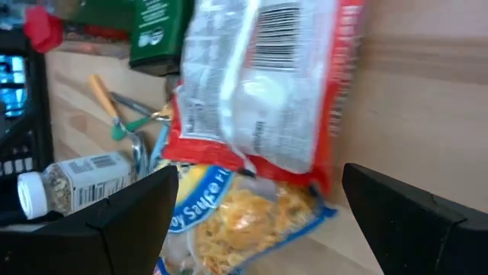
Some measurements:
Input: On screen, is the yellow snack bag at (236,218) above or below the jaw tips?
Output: Below.
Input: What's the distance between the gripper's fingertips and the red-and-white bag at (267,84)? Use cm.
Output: 4 centimetres.
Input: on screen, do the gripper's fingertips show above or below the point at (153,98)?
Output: Below.
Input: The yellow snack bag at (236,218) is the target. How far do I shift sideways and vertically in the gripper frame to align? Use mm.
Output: Left by 14 millimetres; down by 44 millimetres.
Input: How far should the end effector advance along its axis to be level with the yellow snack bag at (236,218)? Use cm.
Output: 3 centimetres.
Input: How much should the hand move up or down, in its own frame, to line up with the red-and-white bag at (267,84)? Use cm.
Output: Up by 4 centimetres.
